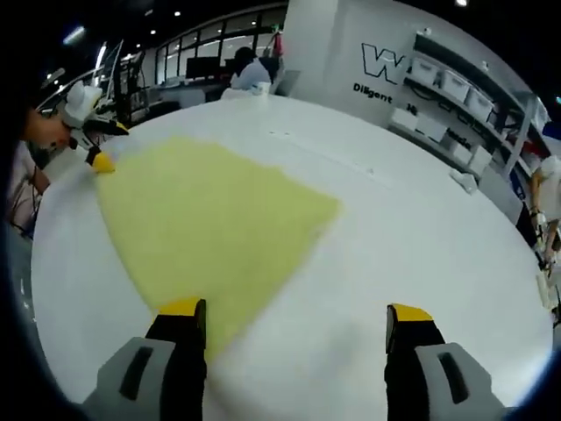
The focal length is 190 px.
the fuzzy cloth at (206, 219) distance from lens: 18 cm
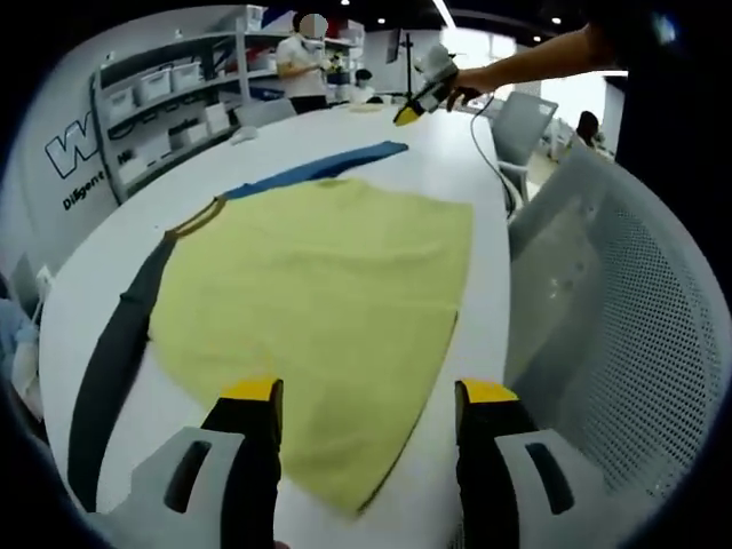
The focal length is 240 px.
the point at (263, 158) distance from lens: 56 cm
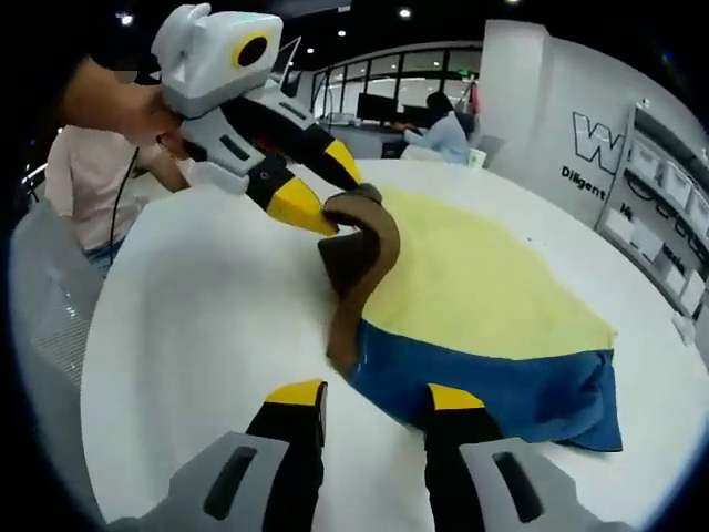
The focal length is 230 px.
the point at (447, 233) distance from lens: 28 cm
